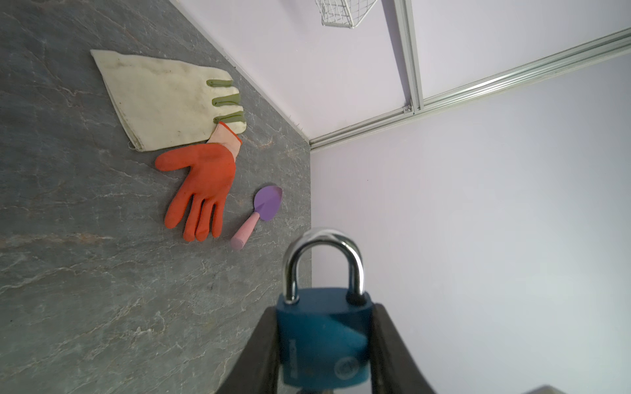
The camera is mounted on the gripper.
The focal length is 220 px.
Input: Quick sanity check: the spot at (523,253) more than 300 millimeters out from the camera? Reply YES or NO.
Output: YES
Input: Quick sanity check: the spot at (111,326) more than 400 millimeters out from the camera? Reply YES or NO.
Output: NO
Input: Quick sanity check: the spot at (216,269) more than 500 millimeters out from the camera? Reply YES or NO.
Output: NO
